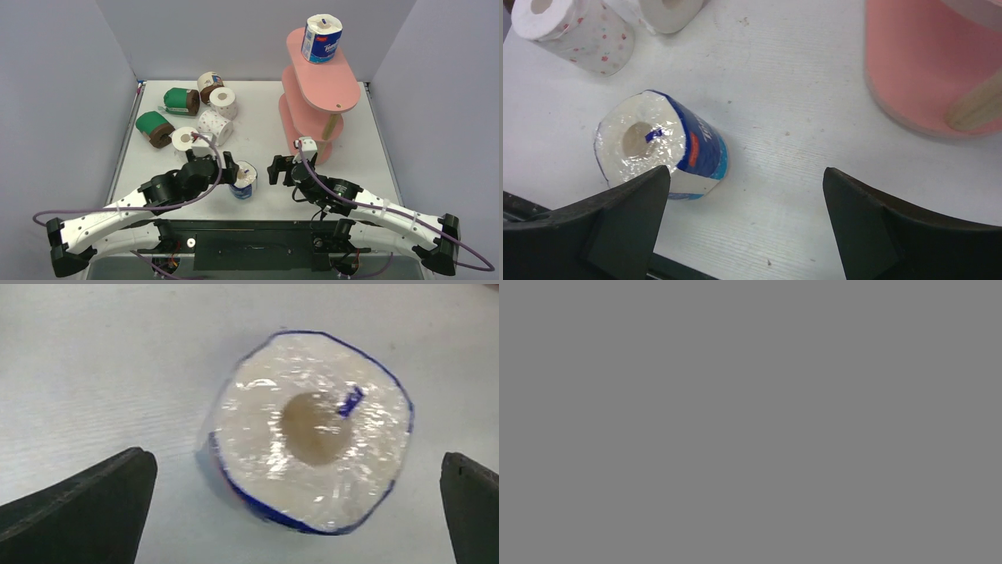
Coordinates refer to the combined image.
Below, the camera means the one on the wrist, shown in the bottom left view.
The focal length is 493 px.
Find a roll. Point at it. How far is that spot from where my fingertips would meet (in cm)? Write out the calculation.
Where the fingertips would meet: at (294, 461), depth ≈ 14.9 cm
Roll: at (310, 428), depth ≈ 25.4 cm
Ahead = object depth − fingertip depth = 25.4 − 14.9 = 10.5 cm
Right of the fingertips ≈ 0.4 cm
Down from the fingertips ≈ -0.5 cm
Total distance = √(ahead² + right² + down²) = √(10.5² + 0.4² + (-0.5)²) = 10.5 cm
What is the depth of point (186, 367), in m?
0.352
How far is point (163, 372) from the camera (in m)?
0.346
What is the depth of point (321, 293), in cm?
39.6
